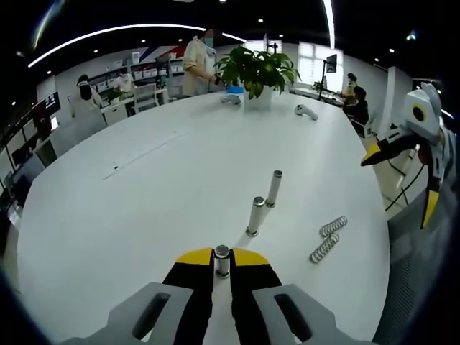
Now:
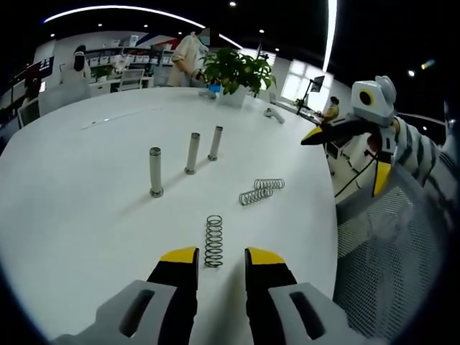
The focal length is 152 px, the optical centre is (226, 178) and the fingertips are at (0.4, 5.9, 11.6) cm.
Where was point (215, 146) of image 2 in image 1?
[274, 192]
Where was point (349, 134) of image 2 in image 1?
[403, 147]
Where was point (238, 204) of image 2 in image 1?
[309, 262]
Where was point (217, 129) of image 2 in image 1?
[275, 175]
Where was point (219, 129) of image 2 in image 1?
[278, 175]
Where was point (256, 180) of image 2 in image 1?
[321, 228]
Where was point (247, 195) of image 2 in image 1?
[318, 251]
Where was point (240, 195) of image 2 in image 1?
[312, 254]
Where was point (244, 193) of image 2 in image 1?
[315, 251]
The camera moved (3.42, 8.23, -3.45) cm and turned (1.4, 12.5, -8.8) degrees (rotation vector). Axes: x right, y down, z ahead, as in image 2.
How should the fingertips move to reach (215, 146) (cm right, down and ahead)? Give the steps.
Same point in image 1: (274, 192)
Lens distortion: small
With the camera's turn undone = (274, 192) rotated by (-1.4, -12.5, 8.8) degrees = (237, 200)
Disparity in y = 200 - 146 = 54 px
Pixels from centre = 200 - 178 = 22 px
Depth = (focal length * move down - pixels from centre * move ahead) / disparity = (152 * 8.23 - 22 * (-3.45)) / 54 = (1250.96 - (-75.9)) / 54 = 1326.86 / 54 = 24.6 cm
Right of the camera = (x - centre x) * depth / focal length = (215 - 226) * 24.6 / 152 = -1.8 cm
Down from the camera = (y - centre y) * depth / focal length = (146 - 178) * 24.6 / 152 = -5.2 cm
From the fingertips = (right, down, depth) - fingertips = (-1.8, -5.2, 24.6) - (0.4, 5.9, 11.6) = (-2.2, -11.1, 13.0) cm
Between the fingers? no
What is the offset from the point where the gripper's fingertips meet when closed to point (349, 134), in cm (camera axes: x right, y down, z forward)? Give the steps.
Same point in image 1: (403, 147)
Lens distortion: too large to triangulate
Depth ≈ 19.6 cm
Right of the camera ≈ 22.0 cm
Down from the camera ≈ -8.0 cm
From the fingertips = (right, down, depth) - fingertips = (22.0, -8.0, 19.6) - (0.4, 5.9, 11.6) = (21.6, -13.9, 8.0) cm
Between the fingers? no
